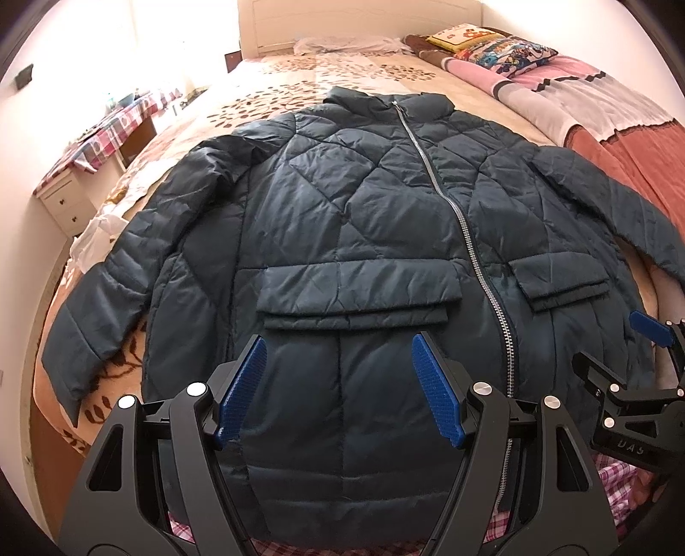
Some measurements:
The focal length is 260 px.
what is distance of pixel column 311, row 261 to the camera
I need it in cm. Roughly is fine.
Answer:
20 cm.
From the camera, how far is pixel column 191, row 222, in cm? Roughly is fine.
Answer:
21 cm.
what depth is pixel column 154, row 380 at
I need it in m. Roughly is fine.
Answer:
0.13 m.
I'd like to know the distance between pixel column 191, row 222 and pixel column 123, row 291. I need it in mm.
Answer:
105 mm.
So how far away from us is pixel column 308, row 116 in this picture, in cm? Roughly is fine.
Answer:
36 cm.
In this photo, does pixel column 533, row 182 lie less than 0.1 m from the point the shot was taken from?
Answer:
No.
